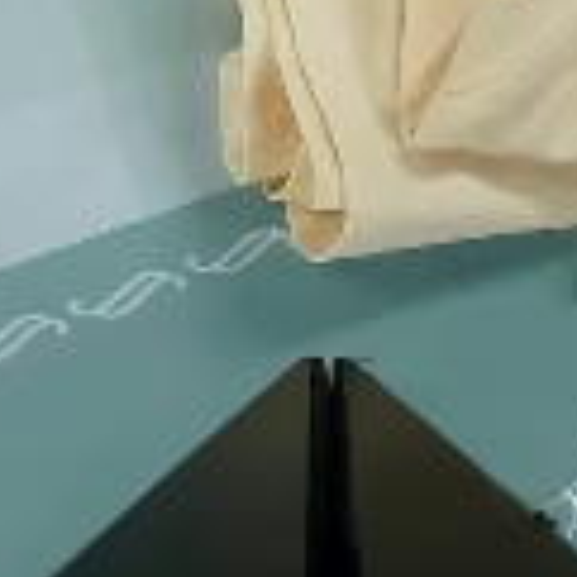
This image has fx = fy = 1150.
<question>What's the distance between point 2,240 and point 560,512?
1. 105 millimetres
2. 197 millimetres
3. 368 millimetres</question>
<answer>2</answer>
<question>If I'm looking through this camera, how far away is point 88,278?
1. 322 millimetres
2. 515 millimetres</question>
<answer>1</answer>
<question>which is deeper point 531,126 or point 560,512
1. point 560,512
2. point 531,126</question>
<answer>1</answer>
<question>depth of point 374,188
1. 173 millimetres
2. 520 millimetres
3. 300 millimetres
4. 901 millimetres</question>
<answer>3</answer>
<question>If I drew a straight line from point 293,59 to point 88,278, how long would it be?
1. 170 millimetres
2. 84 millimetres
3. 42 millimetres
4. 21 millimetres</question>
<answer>2</answer>
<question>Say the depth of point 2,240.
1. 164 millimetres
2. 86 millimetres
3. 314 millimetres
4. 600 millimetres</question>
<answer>3</answer>
